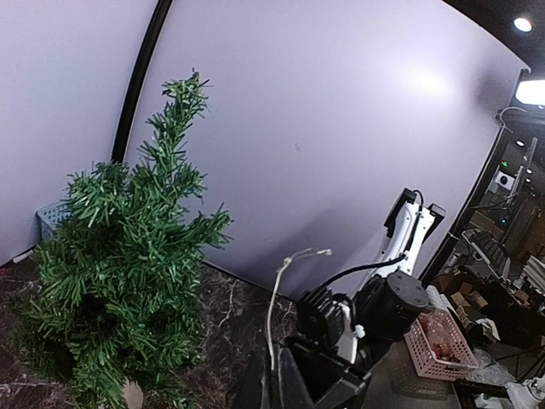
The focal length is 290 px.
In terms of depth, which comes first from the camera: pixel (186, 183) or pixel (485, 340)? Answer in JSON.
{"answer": "pixel (186, 183)"}
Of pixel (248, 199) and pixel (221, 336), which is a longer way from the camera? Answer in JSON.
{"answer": "pixel (248, 199)"}
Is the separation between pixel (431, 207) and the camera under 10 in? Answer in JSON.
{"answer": false}
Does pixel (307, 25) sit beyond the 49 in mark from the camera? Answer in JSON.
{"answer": false}
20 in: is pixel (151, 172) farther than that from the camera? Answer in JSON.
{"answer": false}
